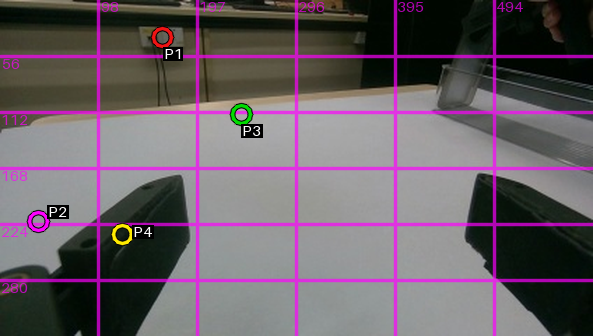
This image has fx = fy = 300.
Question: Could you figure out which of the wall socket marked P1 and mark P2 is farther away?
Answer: The wall socket marked P1

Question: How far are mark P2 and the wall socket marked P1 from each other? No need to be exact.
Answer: ~126 cm

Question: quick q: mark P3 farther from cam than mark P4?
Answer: Yep

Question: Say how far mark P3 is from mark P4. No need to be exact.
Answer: ~37 cm

